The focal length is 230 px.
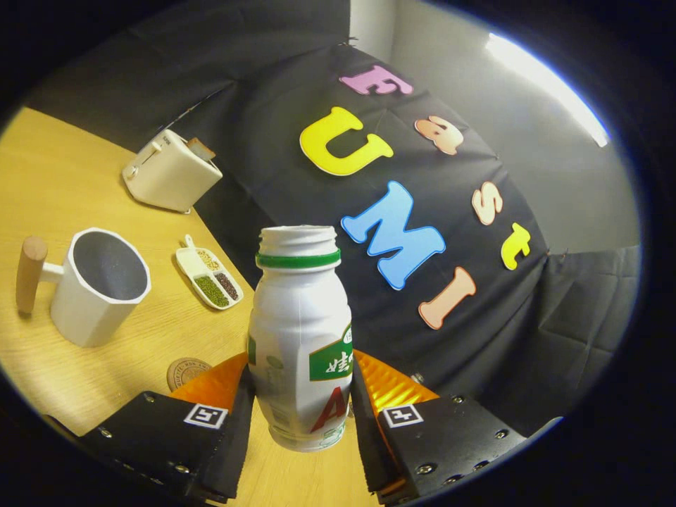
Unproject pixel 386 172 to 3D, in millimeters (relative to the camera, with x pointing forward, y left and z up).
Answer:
(865, -201, 373)

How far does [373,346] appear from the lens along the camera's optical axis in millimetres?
812

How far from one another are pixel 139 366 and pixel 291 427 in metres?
0.20

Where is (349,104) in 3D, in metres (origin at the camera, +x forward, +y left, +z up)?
(0.893, -0.086, 0.822)

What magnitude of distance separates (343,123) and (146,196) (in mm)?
850

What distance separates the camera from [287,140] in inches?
33.78

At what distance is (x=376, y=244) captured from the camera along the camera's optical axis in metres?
0.84

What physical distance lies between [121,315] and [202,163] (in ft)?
1.81

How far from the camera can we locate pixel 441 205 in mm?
864

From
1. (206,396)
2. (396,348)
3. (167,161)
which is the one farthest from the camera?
(396,348)

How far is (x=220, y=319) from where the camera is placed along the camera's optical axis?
1.284 feet

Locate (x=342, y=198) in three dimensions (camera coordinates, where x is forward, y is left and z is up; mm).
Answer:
(846, -21, 238)

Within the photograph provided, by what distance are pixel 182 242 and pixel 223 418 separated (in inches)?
23.21

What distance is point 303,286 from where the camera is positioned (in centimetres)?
9.8

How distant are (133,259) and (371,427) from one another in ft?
0.69

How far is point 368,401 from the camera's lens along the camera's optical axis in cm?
8.4

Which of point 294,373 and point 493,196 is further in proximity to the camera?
point 493,196

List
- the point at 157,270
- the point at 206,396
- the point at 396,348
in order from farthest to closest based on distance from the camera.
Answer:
the point at 396,348 → the point at 157,270 → the point at 206,396

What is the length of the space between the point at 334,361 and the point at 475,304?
0.97 m

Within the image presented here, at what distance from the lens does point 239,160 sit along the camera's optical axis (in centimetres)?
83.9

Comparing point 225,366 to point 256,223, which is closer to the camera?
point 225,366

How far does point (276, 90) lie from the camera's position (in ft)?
2.84
